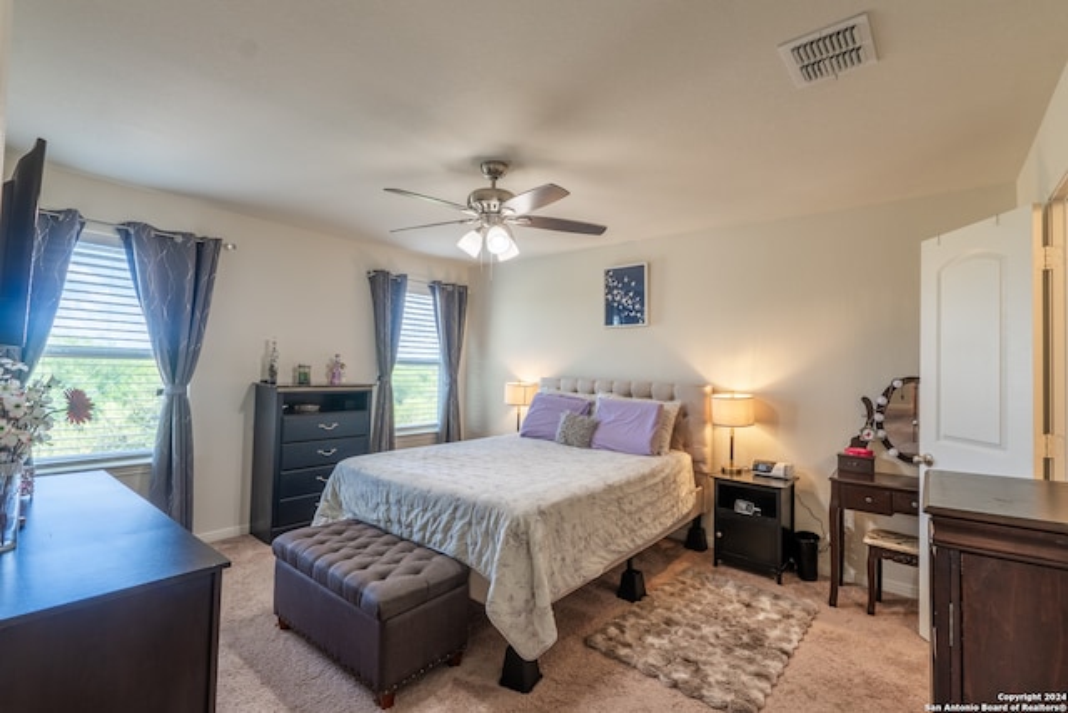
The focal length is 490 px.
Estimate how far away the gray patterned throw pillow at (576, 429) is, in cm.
394.1
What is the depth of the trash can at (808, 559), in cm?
331.1
